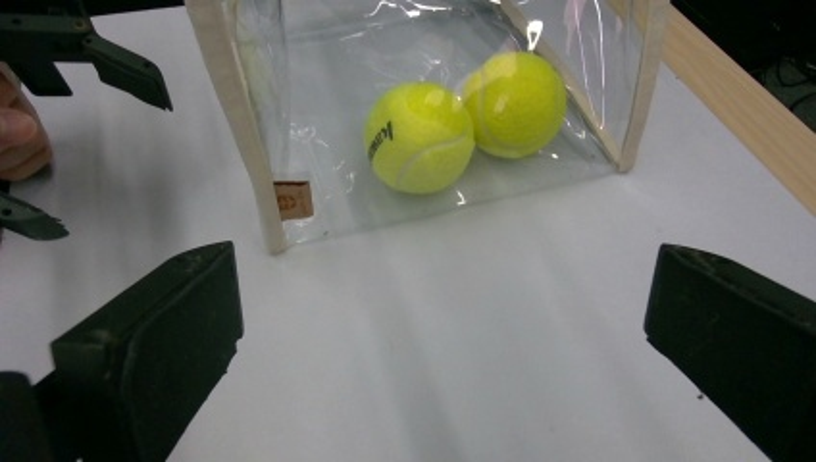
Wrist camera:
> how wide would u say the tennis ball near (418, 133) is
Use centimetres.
6.2 centimetres
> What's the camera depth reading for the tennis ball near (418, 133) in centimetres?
22.7 centimetres
